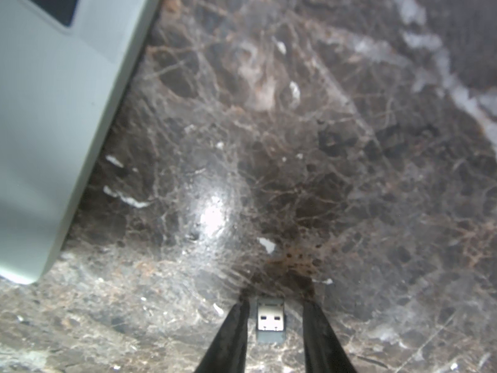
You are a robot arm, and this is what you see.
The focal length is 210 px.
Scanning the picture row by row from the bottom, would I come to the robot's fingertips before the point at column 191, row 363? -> No.
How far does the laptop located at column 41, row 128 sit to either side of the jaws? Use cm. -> It's 7.4 cm left.
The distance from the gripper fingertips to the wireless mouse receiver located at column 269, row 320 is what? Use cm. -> Distance is 0.5 cm.
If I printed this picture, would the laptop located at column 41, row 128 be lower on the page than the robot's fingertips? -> No.
